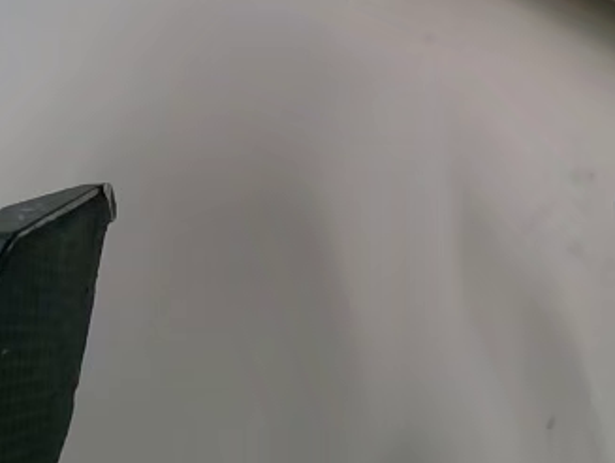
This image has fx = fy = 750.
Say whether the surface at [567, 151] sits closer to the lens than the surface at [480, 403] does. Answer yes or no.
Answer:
No.
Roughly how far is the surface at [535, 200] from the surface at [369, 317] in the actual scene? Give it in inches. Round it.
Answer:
Approximately 2 inches.
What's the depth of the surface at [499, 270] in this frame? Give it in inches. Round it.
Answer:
Approximately 7 inches.
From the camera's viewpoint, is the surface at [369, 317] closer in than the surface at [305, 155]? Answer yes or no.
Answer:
Yes.
